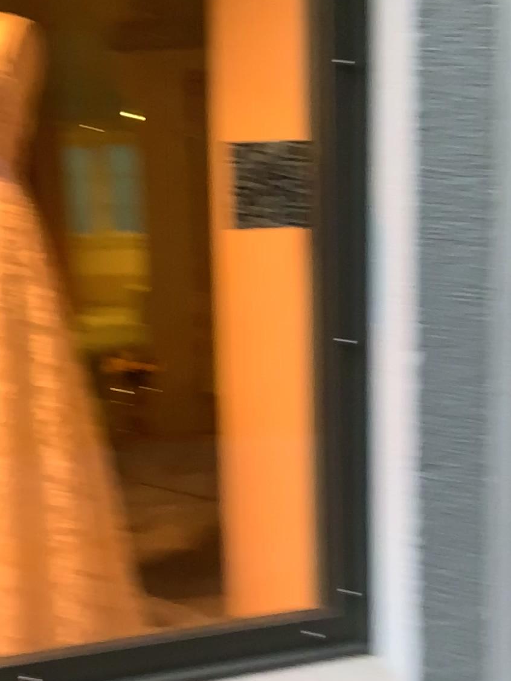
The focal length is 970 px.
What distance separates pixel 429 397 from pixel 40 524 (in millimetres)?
1091

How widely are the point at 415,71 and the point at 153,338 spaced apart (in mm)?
3281

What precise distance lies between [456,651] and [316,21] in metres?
1.14

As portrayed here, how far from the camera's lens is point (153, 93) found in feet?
15.4

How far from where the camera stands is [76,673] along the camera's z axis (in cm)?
168

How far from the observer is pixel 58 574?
92.4 inches

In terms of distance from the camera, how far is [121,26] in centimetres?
448

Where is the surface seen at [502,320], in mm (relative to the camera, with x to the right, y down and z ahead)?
(422, -33, 1687)

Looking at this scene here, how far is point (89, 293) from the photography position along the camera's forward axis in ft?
15.3

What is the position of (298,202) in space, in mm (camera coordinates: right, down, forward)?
(77, -249, 1769)

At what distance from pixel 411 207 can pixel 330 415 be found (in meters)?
0.41

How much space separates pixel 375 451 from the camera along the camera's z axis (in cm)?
167

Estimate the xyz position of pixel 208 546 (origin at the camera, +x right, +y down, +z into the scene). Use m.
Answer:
(-0.18, 0.76, 3.55)

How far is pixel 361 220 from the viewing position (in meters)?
1.68

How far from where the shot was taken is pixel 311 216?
175 centimetres

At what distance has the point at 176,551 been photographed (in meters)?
3.49
